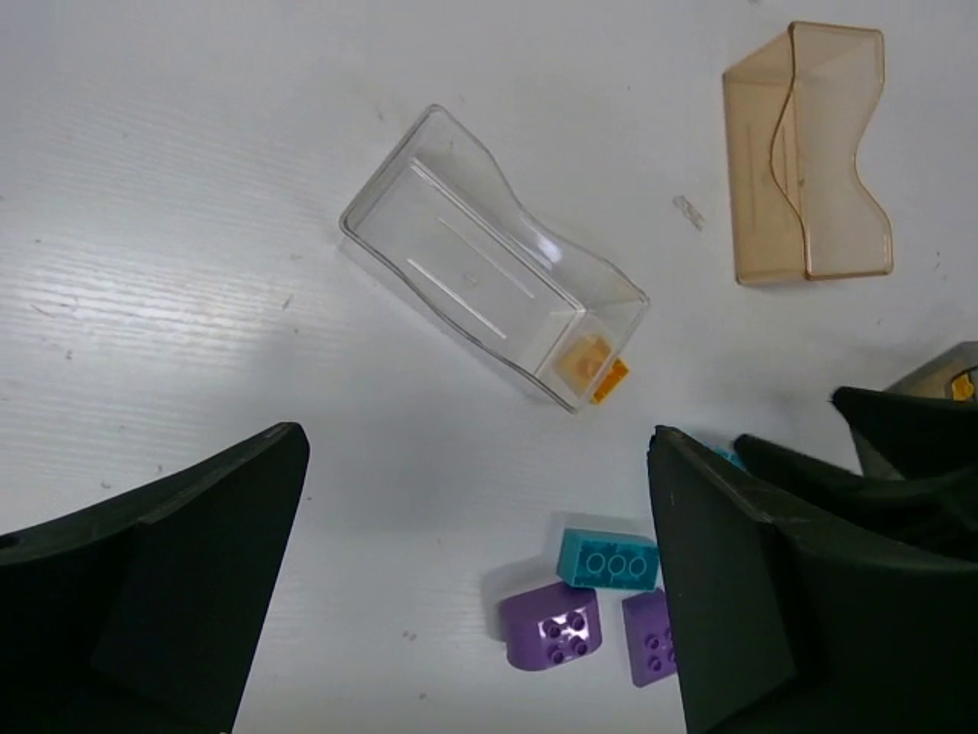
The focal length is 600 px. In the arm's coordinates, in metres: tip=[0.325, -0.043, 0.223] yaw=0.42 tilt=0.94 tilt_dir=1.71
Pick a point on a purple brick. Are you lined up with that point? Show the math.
Purple brick: pixel (552, 626)
Spot straight below the gripper: (350, 401)
Error right in the picture ≈ 0.112 m
Error up in the picture ≈ -0.131 m
Picture right, in the arm's axes = (cos(yaw), sin(yaw)) = (cos(0.42), sin(0.42)) = (0.913, 0.408)
Picture up, in the arm's axes = (-sin(yaw), cos(yaw)) = (-0.408, 0.913)
Move = error right · picture right + error up · picture up = 0.112 · (0.913, 0.408) + (-0.131) · (-0.408, 0.913) = (0.156, -0.074) m
Target = tip + move = (0.325, -0.043) + (0.156, -0.074) = (0.481, -0.117) m
Distance to move = √(0.156² + (-0.074)²) = 0.173 m
Lined up (within 0.02 m)? 0.173 ≥ 0.02, so no
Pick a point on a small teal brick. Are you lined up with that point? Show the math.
Small teal brick: pixel (596, 558)
Spot straight below the gripper: (350, 401)
Error right in the picture ≈ 0.152 m
Error up in the picture ≈ -0.101 m
Picture right, in the arm's axes = (cos(yaw), sin(yaw)) = (cos(0.42), sin(0.42)) = (0.913, 0.408)
Picture up, in the arm's axes = (-sin(yaw), cos(yaw)) = (-0.408, 0.913)
Move = error right · picture right + error up · picture up = 0.152 · (0.913, 0.408) + (-0.101) · (-0.408, 0.913) = (0.180, -0.030) m
Target = tip + move = (0.325, -0.043) + (0.180, -0.030) = (0.505, -0.073) m
Distance to move = √(0.180² + (-0.030)²) = 0.182 m
Lined up (within 0.02 m)? 0.182 ≥ 0.02, so no
